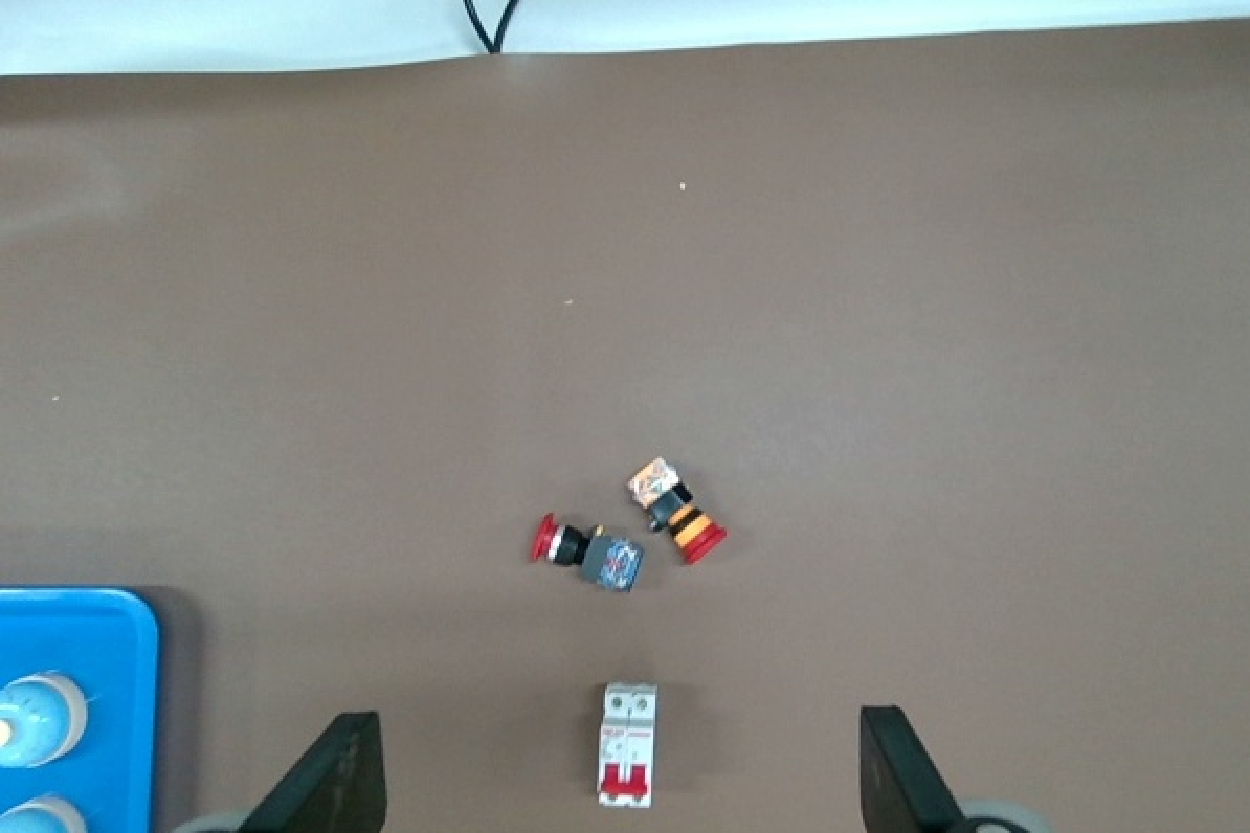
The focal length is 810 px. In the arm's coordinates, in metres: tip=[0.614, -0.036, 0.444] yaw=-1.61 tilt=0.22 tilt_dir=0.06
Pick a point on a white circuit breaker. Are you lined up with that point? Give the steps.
White circuit breaker: pixel (631, 702)
Spot straight below the gripper: (669, 567)
Gap right in the picture ≈ -0.026 m
Gap up in the picture ≈ -0.090 m
Picture right, in the arm's axes = (cos(yaw), sin(yaw)) = (cos(-1.61), sin(-1.61)) = (-0.039, -0.999)
Picture up, in the arm's axes = (-sin(yaw), cos(yaw)) = (0.999, -0.039)
Move = gap right × picture right + gap up × picture up = -0.026 × (-0.039, -0.999) + (-0.090) × (0.999, -0.039) = (-0.089, 0.029) m
Target = tip + move = (0.614, -0.036) + (-0.089, 0.029) = (0.525, -0.007) m
Length of the move = √((-0.089)² + 0.029²) = 0.094 m
Lined up (within 0.02 m)? 0.094 ≥ 0.02, so no
